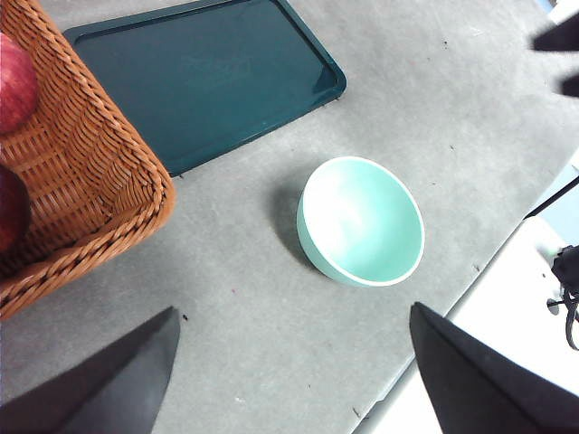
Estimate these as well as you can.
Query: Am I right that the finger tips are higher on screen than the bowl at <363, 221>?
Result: no
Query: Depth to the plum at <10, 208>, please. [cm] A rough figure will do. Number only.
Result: 24
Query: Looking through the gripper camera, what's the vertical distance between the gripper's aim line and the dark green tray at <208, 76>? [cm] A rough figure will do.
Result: 6 up
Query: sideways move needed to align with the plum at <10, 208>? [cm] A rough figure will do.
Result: 17 left
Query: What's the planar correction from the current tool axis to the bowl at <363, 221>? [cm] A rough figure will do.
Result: 7 right; 8 down
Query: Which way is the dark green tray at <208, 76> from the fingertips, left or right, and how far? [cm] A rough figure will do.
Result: 9 left
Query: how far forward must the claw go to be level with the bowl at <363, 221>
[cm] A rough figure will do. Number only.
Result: 29
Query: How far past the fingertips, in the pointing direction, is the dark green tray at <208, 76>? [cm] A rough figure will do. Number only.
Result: 33
